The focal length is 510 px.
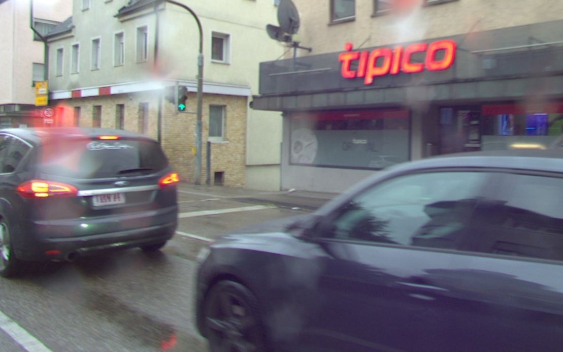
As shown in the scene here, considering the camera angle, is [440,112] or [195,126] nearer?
[440,112]

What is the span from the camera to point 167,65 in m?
19.2

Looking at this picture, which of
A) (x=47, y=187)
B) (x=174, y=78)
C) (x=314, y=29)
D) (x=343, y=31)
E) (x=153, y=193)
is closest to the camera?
(x=47, y=187)

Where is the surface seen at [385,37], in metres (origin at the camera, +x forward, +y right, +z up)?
(11.80, 2.51, 3.25)

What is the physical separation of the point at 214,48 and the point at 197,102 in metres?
2.51

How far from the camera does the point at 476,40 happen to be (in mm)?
9687

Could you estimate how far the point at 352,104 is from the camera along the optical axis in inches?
442

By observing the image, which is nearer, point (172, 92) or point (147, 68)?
point (172, 92)

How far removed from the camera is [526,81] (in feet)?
26.8

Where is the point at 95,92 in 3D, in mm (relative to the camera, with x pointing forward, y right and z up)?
(23219, -8041, 3610)

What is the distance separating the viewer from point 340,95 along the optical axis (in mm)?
11443

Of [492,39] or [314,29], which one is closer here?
[492,39]

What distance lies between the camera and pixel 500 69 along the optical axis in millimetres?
8551

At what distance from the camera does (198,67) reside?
17.1 metres

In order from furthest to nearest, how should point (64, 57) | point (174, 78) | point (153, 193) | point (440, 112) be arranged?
point (64, 57), point (174, 78), point (440, 112), point (153, 193)

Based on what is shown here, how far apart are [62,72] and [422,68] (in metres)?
21.9

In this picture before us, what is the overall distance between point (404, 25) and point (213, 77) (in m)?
10.7

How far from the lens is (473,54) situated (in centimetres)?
907

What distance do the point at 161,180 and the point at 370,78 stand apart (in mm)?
6046

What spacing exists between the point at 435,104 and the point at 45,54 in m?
23.4

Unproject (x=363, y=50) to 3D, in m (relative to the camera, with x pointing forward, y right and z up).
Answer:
(12.26, 2.03, 3.04)

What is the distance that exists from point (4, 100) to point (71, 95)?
10.5 m

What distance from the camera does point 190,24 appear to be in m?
19.6
